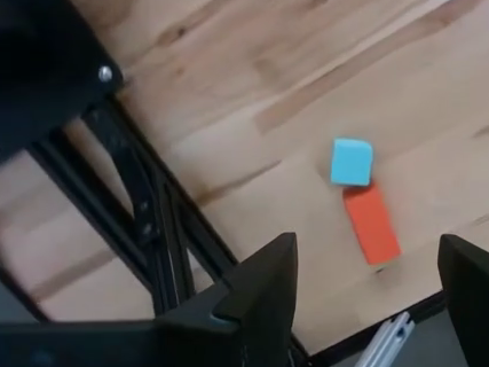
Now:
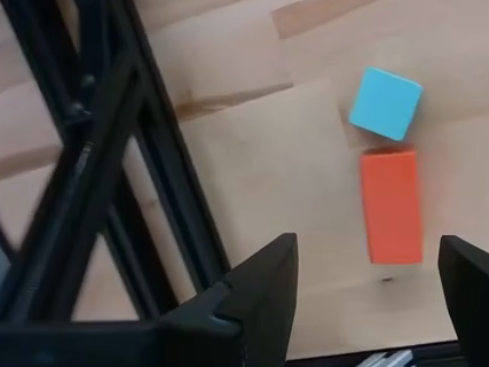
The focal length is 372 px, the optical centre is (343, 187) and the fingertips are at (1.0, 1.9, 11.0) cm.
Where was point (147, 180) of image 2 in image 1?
[190, 256]
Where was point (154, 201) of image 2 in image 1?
[197, 269]
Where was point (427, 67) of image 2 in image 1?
[369, 128]
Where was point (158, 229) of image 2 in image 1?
[200, 286]
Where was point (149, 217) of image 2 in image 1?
[195, 281]
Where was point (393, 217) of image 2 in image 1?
[376, 232]
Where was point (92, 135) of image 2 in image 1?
[167, 244]
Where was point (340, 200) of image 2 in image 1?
[333, 227]
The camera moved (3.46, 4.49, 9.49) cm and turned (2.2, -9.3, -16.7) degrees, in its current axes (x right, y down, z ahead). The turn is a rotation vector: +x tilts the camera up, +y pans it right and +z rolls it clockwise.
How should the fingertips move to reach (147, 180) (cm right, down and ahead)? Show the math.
Match in image 1: (190, 256)
Lens distortion: small
Corrected for the turn = (190, 256) rotated by (-2.2, 9.3, 16.7) degrees = (241, 230)
Disparity in x = 241 - 147 = 94 px
Pixels from centre = 241 - 343 = -102 px
Depth = (focal length * move right - pixels from centre * move ahead) / disparity = (372 * 3.46 - (-102) * 9.49) / 94 = (1287.12 - (-967.98)) / 94 = 2255.1 / 94 = 24.0 cm
Right of the camera ≈ -12.8 cm
Down from the camera ≈ -0.5 cm
From the fingertips = (right, down, depth) - fingertips = (-12.8, -0.5, 24.0) - (1.0, 1.9, 11.0) = (-13.8, -2.4, 13.0) cm
Between the fingers? no
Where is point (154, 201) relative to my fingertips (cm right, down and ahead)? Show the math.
Match in image 1: (197, 269)
Lens distortion: small
Corrected for the turn = (197, 269) rotated by (-2.2, 9.3, 16.7) degrees = (243, 244)
Disparity in x = 243 - 154 = 89 px
Pixels from centre = 243 - 343 = -100 px
Depth = (focal length * move right - pixels from centre * move ahead) / disparity = (372 * 3.46 - (-100) * 9.49) / 89 = (1287.12 - (-949)) / 89 = 2236.12 / 89 = 25.1 cm
Right of the camera = (x - centre x) * depth / focal length = (154 - 343) * 25.1 / 372 = -12.8 cm
Down from the camera = (y - centre y) * depth / focal length = (201 - 187) * 25.1 / 372 = 0.9 cm
From the fingertips = (right, down, depth) - fingertips = (-12.8, 0.9, 25.1) - (1.0, 1.9, 11.0) = (-13.8, -1.0, 14.1) cm
Between the fingers? no
